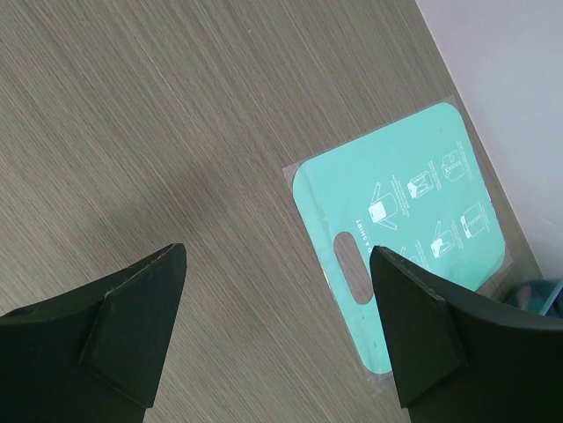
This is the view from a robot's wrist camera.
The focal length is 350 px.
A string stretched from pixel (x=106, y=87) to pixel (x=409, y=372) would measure 28.7 cm.
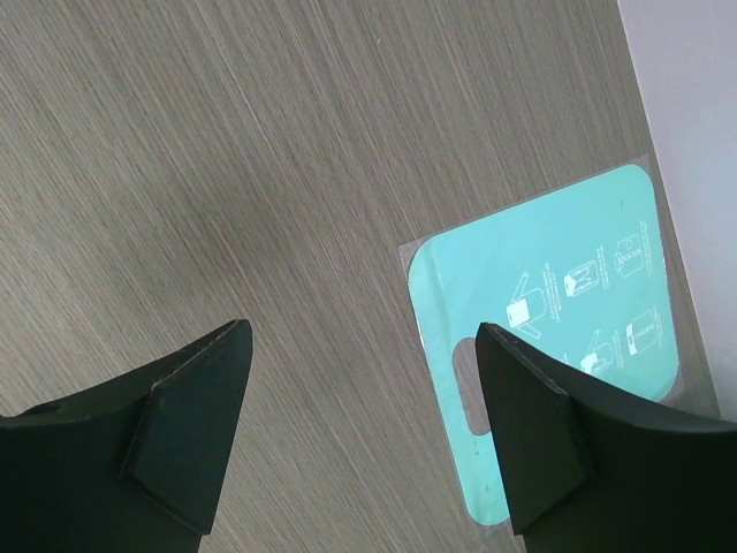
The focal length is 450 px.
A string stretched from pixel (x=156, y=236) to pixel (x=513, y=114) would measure 28.2 cm.
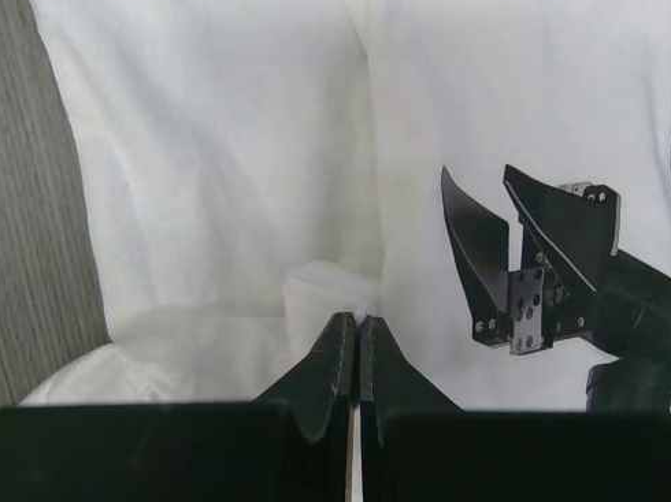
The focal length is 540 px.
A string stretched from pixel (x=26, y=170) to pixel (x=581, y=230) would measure 18.5 cm.
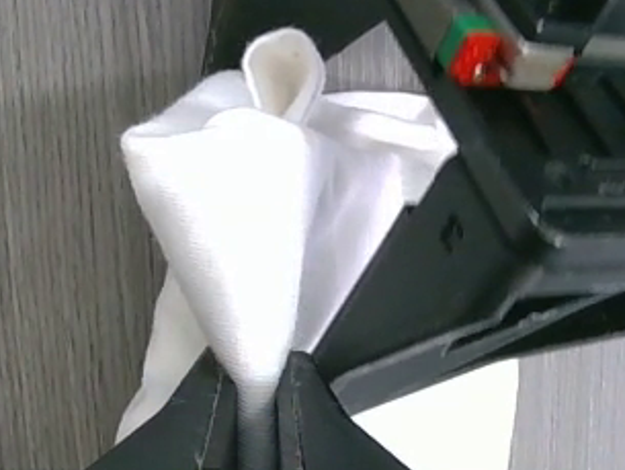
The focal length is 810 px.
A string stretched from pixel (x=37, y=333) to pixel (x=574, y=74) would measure 13.7 cm.
